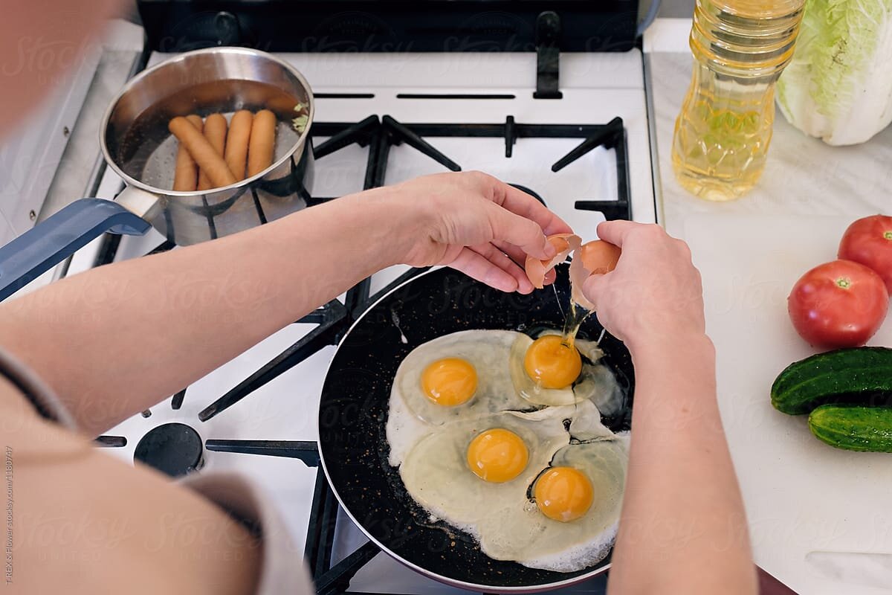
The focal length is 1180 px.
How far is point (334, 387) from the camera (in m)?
0.806
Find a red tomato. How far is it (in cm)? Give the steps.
Pixel: (838, 304)
Edge pixels: (789, 314), (887, 294)
Apparent span = √((887 - 789)² + (314 - 294)²) = 100 px
Real span ≈ 6.8 cm
Depth = focal length · real span / apparent span = 1180 · 6.8 / 100 = 80.2 cm
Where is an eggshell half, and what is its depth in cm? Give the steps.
Pixel: (590, 266)
Edge pixels: (572, 300), (606, 242)
Apparent span = √((606 - 572)² + (300 - 242)²) = 67 px
Real span ≈ 4.4 cm
Depth = focal length · real span / apparent span = 1180 · 4.4 / 67 = 77.5 cm
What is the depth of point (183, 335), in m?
0.653
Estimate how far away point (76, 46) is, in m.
0.982
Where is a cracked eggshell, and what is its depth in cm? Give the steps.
Pixel: (558, 258)
Edge pixels: (530, 278), (574, 233)
Apparent span = √((574 - 530)² + (278 - 233)²) = 63 px
Real span ≈ 4.3 cm
Depth = focal length · real span / apparent span = 1180 · 4.3 / 63 = 80.5 cm
